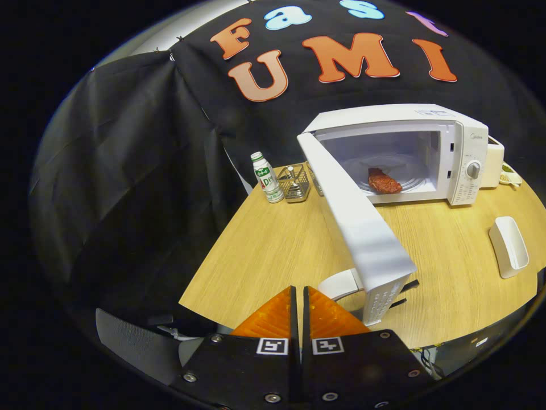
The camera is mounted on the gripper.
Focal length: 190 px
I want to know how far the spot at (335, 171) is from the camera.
18.3 centimetres
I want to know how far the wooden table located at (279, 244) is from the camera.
46.4 centimetres
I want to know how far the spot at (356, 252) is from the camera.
9.8 centimetres
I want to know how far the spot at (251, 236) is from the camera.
53.2 centimetres
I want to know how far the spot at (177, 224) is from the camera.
77.9 centimetres
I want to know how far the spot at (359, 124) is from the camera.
30.2 centimetres
